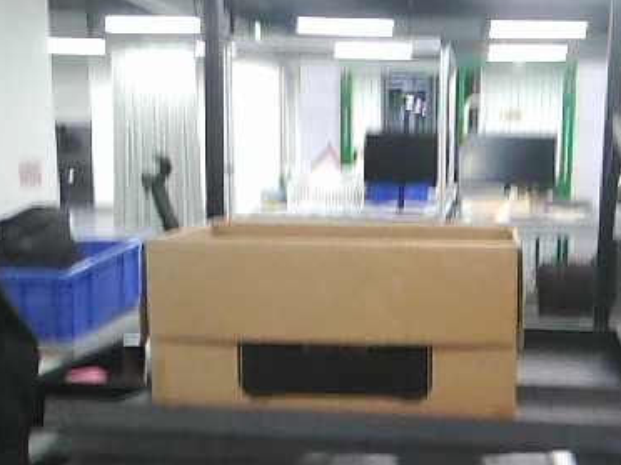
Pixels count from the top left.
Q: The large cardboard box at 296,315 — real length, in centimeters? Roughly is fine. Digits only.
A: 45
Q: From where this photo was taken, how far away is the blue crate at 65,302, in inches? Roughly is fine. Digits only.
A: 65
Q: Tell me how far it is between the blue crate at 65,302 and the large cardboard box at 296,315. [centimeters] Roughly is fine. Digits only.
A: 84
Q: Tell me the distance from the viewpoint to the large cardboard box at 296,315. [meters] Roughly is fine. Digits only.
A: 1.02
